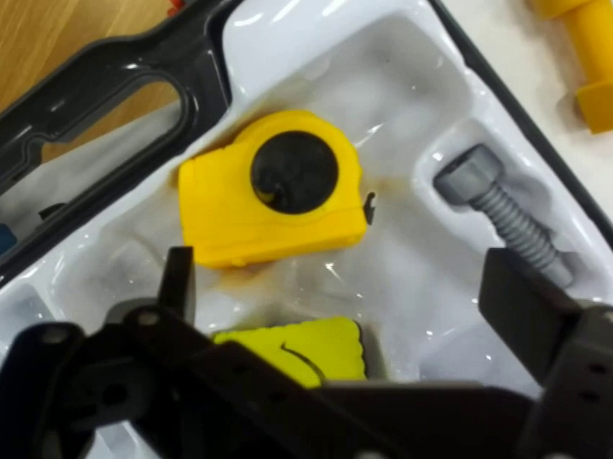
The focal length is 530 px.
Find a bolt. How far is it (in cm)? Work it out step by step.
Position in the image: (467, 179)
Edge pixels: (454, 160), (565, 286)
Size in the image = √((565 - 454)² + (286 - 160)²) = 168 px
Physical size ≈ 5.3 cm
Depth = focal length × physical size / size in the image = 530 × 5.3 / 168 = 16.7 cm
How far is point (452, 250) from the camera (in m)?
0.178
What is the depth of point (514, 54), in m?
0.208
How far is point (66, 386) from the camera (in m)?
0.094
